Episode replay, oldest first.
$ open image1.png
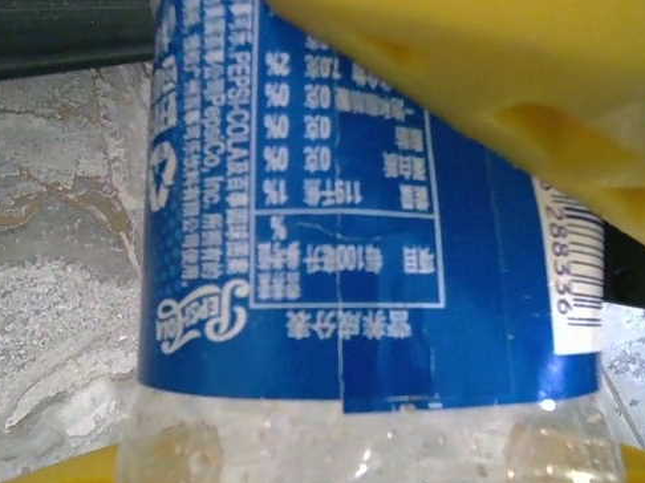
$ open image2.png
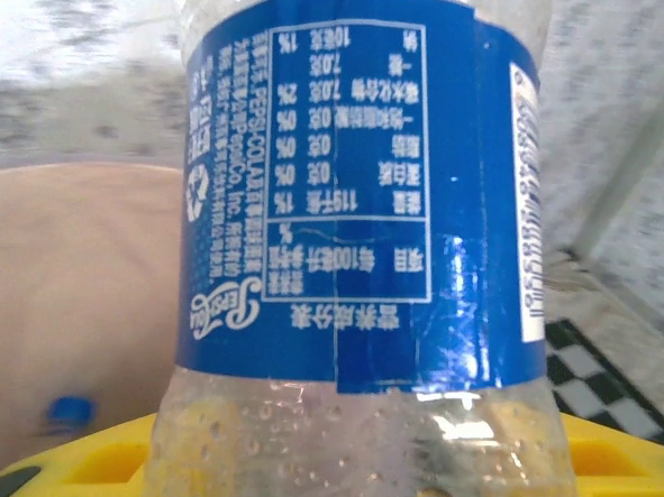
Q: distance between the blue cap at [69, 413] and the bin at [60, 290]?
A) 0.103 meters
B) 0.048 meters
A
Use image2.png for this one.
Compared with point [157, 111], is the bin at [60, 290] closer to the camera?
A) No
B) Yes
B
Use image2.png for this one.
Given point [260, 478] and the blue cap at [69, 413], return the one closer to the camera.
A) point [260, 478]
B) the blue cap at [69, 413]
A
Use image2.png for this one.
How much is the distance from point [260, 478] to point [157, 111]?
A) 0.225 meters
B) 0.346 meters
B
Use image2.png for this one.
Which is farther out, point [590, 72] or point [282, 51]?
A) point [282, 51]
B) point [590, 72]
B
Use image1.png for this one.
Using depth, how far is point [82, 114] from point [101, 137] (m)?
0.013 meters.
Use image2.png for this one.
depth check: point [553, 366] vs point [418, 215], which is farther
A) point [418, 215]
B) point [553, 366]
B
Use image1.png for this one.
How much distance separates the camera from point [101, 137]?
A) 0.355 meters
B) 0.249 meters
B
